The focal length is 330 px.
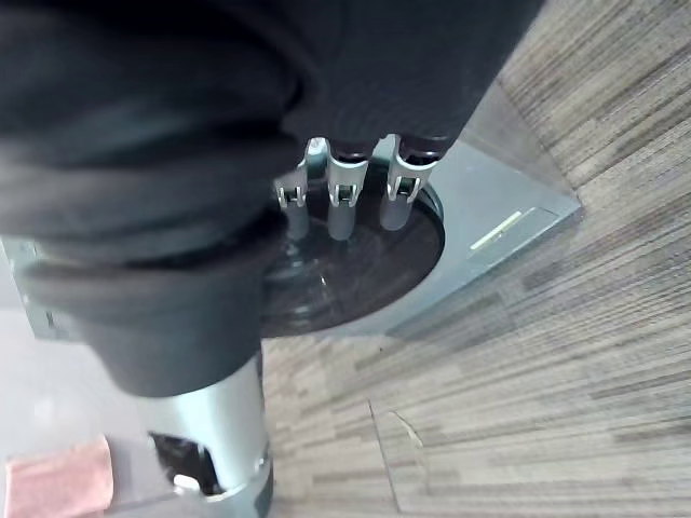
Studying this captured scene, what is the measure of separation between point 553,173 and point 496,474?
1.983 ft

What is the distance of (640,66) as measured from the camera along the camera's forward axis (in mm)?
501

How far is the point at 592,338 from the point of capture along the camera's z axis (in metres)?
0.56

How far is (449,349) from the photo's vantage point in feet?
2.59

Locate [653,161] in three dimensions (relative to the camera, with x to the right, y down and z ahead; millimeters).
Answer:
(482, -167, 491)

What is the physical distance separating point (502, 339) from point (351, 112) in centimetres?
73.1

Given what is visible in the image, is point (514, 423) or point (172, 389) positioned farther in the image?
point (514, 423)

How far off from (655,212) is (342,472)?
1123 mm

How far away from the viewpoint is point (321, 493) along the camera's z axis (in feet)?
4.11

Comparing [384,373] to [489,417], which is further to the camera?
[384,373]

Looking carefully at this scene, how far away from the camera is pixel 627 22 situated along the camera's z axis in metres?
0.51

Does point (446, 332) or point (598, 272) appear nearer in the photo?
point (598, 272)

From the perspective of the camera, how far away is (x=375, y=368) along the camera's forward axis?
1.02m

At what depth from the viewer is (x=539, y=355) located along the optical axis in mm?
624

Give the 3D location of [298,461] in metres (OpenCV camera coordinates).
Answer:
(-0.165, 0.825, 1.421)

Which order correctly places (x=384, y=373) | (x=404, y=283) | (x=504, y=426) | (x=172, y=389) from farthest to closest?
(x=384, y=373) → (x=504, y=426) → (x=404, y=283) → (x=172, y=389)

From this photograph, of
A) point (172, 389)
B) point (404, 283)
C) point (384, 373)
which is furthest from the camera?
point (384, 373)

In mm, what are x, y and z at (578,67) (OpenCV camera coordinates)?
(426, -360, 572)

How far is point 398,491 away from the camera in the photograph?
910 millimetres

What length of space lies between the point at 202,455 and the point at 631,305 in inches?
26.22

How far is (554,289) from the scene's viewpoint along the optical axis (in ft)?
1.99

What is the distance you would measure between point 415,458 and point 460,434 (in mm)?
179

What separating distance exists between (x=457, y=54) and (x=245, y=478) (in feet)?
0.29
